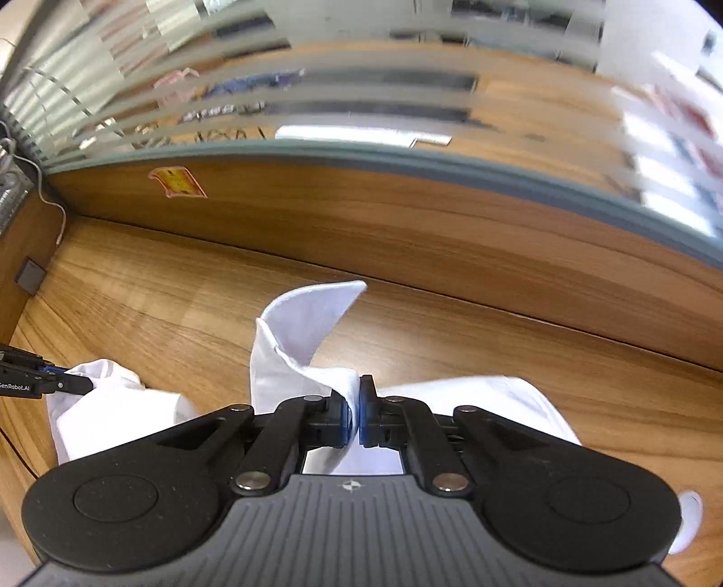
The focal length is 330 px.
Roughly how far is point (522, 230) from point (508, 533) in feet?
0.624

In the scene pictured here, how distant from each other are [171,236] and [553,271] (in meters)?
0.435

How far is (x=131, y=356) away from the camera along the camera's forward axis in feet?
1.081

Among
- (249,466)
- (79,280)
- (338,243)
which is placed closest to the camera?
(249,466)

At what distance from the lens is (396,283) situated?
30.0 centimetres

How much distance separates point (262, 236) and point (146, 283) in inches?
7.36

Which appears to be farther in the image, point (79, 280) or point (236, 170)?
point (79, 280)

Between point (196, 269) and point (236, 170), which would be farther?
point (196, 269)

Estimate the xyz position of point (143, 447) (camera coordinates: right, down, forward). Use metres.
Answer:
(-0.044, 0.030, 0.058)

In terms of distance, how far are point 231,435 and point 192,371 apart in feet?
0.880

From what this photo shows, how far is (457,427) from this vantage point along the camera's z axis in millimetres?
82

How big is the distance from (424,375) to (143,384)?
28.8 centimetres

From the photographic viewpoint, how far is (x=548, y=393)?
0.225m

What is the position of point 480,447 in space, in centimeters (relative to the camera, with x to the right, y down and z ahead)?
(2.9, 3.1, 6.8)

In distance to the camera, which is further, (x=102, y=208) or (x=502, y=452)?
(x=102, y=208)

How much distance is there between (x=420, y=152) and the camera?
0.180 metres

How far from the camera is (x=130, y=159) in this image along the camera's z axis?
27.6 centimetres

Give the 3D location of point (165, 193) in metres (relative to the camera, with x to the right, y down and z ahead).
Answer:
(-0.202, -0.127, 0.315)

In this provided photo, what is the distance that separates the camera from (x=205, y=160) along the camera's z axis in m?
0.243

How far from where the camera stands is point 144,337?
0.336 meters

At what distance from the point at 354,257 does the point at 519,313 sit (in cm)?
15.2

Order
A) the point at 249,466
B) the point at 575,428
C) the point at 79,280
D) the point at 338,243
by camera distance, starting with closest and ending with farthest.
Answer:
the point at 249,466
the point at 575,428
the point at 338,243
the point at 79,280

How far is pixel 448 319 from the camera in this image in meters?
0.272
